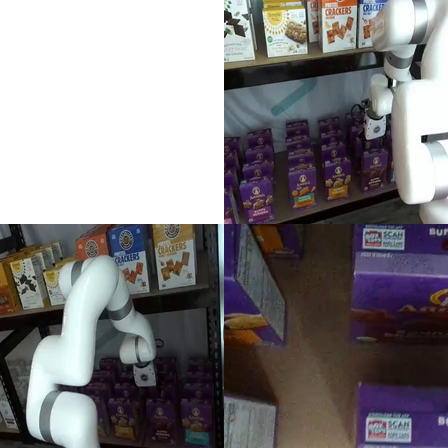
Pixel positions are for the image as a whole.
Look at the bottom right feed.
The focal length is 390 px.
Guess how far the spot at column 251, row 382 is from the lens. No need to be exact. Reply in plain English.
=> Close to 416 millimeters.
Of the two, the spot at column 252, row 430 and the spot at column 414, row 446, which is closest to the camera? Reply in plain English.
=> The nearer one is the spot at column 414, row 446.
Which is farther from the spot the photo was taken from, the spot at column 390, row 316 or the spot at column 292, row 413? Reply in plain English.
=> The spot at column 292, row 413 is further.
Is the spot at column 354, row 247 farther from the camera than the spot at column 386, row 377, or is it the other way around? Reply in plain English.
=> The spot at column 386, row 377 lies farther out.
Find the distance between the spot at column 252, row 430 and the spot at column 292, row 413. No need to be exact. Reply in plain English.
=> Looks like 114 millimeters.
